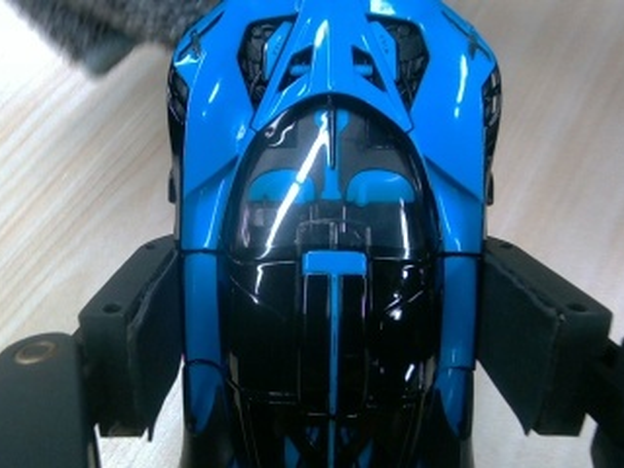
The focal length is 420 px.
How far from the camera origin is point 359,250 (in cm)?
7.1

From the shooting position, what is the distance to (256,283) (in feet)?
0.235

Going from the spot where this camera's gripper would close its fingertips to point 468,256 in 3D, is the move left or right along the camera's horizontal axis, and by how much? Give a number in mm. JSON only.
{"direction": "right", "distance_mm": 27}

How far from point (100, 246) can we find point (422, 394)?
0.119m

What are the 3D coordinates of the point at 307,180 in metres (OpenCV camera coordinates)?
(-0.001, -0.010, 0.075)

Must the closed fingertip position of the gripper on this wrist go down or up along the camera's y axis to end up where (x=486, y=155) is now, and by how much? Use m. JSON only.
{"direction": "up", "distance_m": 0.021}

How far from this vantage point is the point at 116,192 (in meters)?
0.151

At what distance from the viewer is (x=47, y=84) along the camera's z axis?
6.37 inches

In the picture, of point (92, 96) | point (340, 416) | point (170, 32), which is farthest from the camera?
point (92, 96)

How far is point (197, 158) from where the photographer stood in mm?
75

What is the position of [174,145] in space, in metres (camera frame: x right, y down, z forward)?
(-0.025, -0.016, 0.076)

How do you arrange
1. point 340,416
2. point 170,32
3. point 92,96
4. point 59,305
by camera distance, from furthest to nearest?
1. point 92,96
2. point 59,305
3. point 170,32
4. point 340,416

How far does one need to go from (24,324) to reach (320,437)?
0.116 metres

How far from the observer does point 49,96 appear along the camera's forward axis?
160 millimetres

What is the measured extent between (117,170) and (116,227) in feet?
0.074

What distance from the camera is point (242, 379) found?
0.239 ft

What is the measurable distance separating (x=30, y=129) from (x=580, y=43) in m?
0.231

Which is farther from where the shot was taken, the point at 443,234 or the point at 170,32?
the point at 170,32

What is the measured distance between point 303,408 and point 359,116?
52 mm

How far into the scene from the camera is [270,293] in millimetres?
71

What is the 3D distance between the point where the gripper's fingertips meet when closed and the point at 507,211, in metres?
0.087

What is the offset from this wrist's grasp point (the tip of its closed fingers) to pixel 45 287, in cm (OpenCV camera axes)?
(-9.4, 1.2, 2.5)

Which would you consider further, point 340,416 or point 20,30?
point 20,30

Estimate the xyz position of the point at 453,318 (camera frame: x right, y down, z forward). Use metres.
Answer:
(0.026, 0.016, 0.080)

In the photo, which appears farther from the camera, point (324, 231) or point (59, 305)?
point (59, 305)

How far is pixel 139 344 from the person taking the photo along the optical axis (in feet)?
0.197

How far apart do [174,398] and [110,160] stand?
0.294 ft
